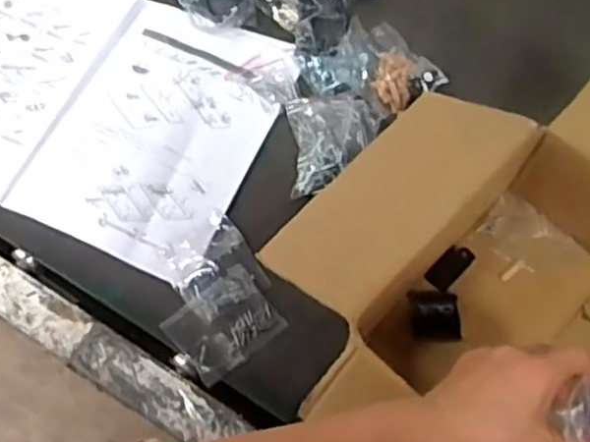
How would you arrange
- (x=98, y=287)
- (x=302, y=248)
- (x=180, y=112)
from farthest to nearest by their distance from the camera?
(x=180, y=112)
(x=98, y=287)
(x=302, y=248)

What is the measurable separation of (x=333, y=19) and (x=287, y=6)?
0.195ft

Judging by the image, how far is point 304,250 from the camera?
59.9 cm

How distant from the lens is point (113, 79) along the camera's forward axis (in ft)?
2.452

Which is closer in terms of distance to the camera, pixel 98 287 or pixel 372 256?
pixel 372 256

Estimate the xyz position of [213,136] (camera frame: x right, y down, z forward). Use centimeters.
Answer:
(-8.4, -8.8, 72.1)

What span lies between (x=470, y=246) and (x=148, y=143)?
1.103 ft

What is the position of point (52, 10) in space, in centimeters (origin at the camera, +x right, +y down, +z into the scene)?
(-27.6, -24.0, 78.5)

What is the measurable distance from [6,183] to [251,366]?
31.1 centimetres

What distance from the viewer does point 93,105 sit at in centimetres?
73.4

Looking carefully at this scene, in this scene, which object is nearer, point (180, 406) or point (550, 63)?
point (180, 406)

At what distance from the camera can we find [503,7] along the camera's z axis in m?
0.793

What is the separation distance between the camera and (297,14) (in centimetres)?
77.5

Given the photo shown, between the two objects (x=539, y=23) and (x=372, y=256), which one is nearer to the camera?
(x=372, y=256)

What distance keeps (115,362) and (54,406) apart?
93.2 centimetres

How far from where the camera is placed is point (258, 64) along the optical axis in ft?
2.519

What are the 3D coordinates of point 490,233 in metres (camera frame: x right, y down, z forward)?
(0.188, 0.012, 0.685)

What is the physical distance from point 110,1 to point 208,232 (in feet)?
1.012

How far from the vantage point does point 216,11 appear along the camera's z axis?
75.4cm

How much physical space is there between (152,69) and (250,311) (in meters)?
0.293

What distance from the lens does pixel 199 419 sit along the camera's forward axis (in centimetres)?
61.8

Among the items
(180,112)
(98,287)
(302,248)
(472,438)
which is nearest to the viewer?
(472,438)

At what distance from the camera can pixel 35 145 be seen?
716mm
